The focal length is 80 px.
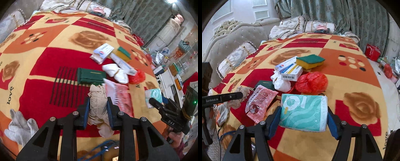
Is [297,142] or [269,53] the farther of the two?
[269,53]

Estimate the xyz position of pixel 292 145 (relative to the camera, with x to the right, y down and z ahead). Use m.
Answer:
(-0.019, 0.122, 0.128)

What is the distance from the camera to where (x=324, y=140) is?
0.419ft

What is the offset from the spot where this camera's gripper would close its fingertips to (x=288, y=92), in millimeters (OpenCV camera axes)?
(-38, -23, 79)

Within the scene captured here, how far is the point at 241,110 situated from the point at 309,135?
0.229 metres

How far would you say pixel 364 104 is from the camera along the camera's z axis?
0.159 meters

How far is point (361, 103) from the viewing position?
164 millimetres

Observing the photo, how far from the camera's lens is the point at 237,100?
0.493 feet

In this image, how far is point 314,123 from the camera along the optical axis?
8.9cm

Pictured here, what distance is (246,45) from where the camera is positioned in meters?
0.745

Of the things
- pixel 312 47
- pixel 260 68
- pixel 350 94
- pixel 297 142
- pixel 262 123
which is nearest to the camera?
pixel 262 123

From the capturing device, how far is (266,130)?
2.61 inches

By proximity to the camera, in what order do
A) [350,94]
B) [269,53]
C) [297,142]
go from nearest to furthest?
1. [297,142]
2. [350,94]
3. [269,53]

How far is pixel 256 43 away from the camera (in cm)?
97.1

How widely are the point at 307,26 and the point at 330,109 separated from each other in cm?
173.3

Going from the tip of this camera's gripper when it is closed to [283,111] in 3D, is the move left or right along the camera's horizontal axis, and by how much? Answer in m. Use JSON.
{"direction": "left", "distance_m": 0.028}

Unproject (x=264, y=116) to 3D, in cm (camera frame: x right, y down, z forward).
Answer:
(-8.6, 6.6, 15.4)

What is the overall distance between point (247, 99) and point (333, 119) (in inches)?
10.74

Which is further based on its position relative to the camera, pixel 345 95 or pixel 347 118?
pixel 345 95

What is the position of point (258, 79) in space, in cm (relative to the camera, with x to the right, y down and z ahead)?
(-18.4, -3.8, 29.0)

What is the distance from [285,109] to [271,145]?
112 mm

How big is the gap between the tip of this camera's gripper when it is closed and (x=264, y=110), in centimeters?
9.3

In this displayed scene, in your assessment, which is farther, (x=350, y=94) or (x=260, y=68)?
(x=260, y=68)

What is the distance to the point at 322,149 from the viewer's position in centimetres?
11.6

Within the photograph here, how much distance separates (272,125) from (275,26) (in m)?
2.009

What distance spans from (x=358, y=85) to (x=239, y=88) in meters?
0.367

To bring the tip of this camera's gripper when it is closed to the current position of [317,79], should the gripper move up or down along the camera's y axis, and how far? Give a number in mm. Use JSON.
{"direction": "up", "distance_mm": 57}
